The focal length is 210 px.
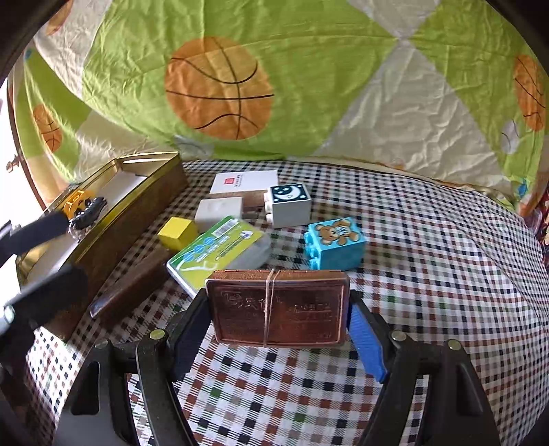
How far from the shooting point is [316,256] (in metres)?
0.16

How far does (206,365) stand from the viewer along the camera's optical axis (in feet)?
0.39

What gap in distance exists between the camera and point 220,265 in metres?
0.15

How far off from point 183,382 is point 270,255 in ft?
0.41

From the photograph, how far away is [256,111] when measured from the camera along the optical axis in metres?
0.23

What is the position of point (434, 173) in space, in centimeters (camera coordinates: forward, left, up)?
(25.0, -24.6, 9.7)

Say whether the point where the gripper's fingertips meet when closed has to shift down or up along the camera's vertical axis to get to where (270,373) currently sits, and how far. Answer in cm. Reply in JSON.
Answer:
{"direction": "down", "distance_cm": 5.2}

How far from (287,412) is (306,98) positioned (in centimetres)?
30.2

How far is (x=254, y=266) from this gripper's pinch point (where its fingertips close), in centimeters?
4.1

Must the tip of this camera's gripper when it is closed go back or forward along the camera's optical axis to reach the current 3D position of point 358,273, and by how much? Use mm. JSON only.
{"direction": "forward", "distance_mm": 35}

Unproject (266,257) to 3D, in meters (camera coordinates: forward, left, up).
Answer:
(0.174, 0.008, -0.018)

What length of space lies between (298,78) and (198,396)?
31.7cm

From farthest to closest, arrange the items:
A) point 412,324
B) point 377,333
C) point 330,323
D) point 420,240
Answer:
point 420,240, point 412,324, point 330,323, point 377,333

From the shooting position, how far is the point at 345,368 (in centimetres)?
11.3

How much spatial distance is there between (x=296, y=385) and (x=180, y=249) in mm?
143

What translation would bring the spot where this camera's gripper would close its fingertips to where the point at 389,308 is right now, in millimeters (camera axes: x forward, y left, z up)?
(11, -87, -20)

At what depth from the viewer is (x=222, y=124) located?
25.1cm

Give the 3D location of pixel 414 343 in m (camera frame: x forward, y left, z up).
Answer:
(0.063, -0.055, -0.043)

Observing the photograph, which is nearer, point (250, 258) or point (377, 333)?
point (377, 333)

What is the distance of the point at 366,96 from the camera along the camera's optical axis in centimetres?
20.2

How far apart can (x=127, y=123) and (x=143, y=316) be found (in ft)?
1.08

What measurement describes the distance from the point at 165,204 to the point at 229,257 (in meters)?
0.15

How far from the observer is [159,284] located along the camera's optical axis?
0.16 meters

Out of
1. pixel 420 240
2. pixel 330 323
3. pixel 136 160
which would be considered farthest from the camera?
pixel 136 160

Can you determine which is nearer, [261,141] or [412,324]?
[412,324]

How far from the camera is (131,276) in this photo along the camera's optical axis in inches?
5.56

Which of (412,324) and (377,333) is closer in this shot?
(377,333)
